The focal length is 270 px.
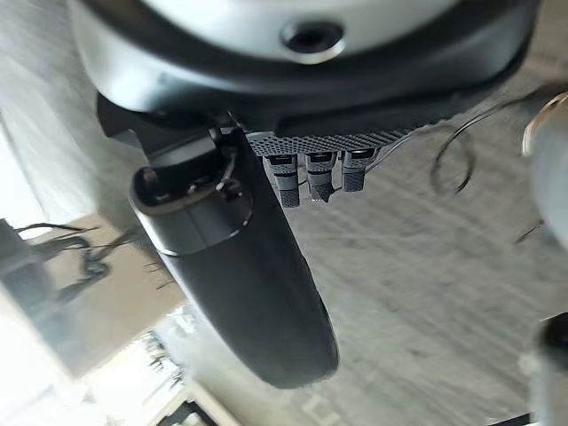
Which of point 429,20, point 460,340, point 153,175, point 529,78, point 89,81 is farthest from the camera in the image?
point 89,81

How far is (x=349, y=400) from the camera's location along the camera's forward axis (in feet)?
4.016

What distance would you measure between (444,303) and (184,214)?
2.858 feet

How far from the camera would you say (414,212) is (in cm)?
69.5

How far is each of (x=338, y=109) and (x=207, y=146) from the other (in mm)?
30

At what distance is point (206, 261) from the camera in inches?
2.77

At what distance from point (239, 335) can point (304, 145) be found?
7.0 cm

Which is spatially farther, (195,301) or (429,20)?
(195,301)

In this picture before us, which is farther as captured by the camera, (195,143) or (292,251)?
(292,251)

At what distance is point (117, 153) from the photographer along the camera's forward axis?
151.3cm

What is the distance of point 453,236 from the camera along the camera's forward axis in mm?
666

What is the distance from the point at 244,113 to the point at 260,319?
5.9 centimetres

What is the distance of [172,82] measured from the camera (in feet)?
0.162

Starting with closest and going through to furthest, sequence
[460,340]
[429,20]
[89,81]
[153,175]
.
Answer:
[429,20]
[153,175]
[460,340]
[89,81]

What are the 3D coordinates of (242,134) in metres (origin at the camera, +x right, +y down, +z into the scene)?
(-0.010, -0.022, 0.067)

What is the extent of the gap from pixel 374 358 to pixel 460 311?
0.409 m

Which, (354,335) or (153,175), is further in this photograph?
(354,335)

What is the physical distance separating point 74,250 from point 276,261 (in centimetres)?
152.7

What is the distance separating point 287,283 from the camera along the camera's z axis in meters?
0.083

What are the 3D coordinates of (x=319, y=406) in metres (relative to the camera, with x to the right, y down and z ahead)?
(0.193, 0.962, 1.403)

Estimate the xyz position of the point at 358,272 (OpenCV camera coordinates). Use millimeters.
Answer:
(249, 162, 885)

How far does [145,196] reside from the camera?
65mm

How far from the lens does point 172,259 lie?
0.228ft
